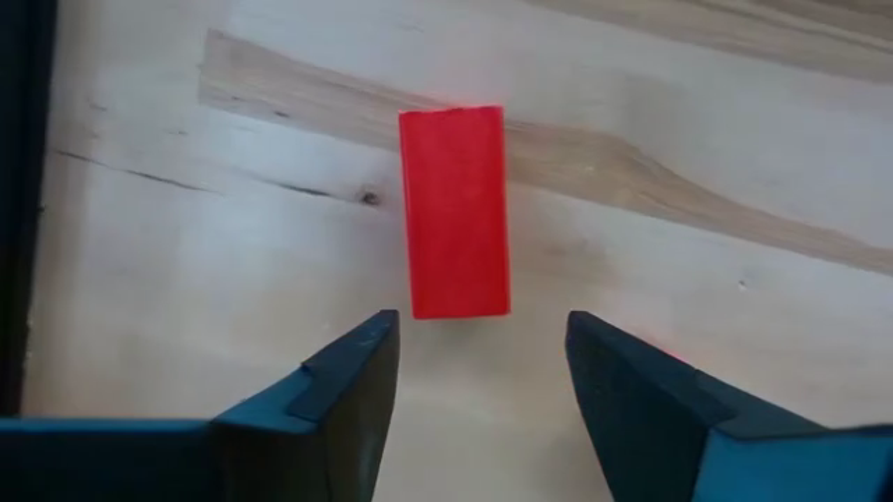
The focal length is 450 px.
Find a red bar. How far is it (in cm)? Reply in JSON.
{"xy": [454, 211], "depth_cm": 12.8}
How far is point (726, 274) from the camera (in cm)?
16.0
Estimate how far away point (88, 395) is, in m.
0.18
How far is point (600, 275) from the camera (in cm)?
16.1
